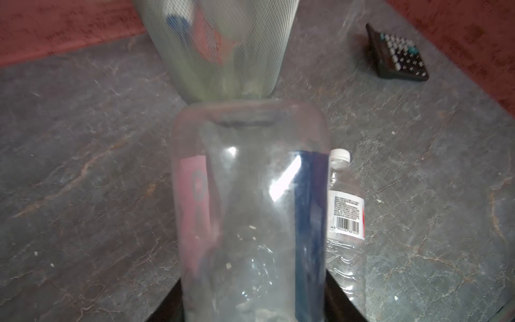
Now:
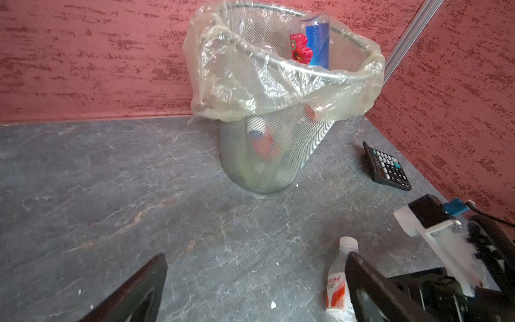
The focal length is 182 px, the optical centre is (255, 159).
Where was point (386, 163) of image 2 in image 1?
[397, 50]
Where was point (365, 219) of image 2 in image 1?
[364, 126]
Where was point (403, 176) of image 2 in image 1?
[419, 63]
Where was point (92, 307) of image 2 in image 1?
[52, 265]
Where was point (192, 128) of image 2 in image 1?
[136, 51]
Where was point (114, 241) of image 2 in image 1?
[62, 198]
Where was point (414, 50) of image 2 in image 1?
out of view
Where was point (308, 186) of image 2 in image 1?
[291, 98]
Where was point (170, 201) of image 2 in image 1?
[120, 145]
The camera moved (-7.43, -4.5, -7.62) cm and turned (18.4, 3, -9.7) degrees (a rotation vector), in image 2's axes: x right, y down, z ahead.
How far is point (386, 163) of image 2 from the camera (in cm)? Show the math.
Same point in image 1: (397, 50)
Lens distortion: small, but non-square pixels can throw off triangulation
Estimated depth ≈ 54.5 cm
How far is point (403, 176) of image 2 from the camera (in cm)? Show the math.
Same point in image 1: (419, 63)
Lens distortion: small, but non-square pixels can throw off triangulation
Estimated depth ≈ 53.3 cm
